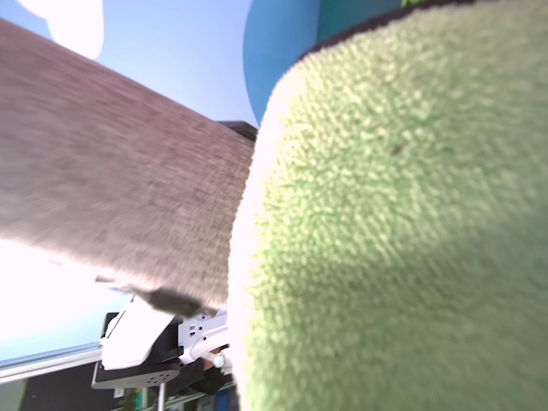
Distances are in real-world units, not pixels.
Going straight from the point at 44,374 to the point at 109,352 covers 57 cm.
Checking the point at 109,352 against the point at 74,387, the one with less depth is the point at 109,352.
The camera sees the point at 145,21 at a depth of 61 cm.
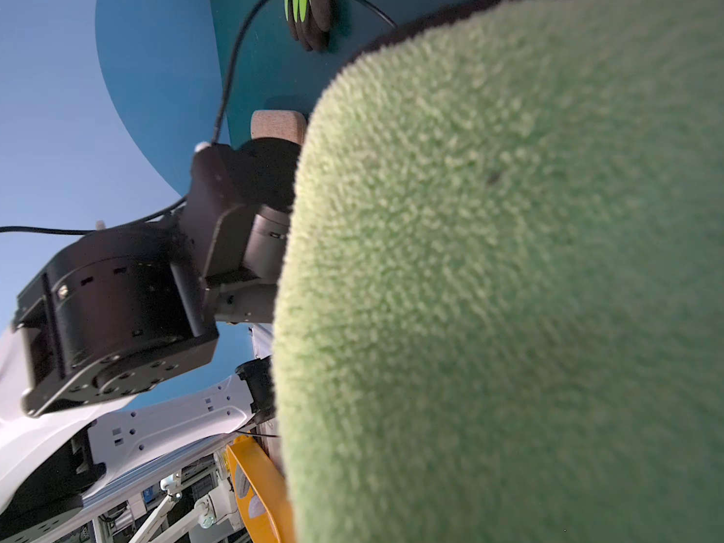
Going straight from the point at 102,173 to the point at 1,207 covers 16 cm.
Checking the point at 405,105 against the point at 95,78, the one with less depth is the point at 405,105.
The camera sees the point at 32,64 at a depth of 59 cm.
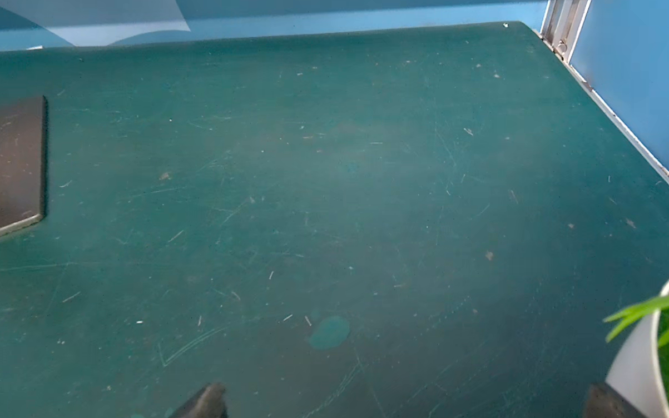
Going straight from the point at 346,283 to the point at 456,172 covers 12 cm.
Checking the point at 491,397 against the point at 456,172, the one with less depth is the point at 491,397.
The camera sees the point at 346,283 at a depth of 22 cm.
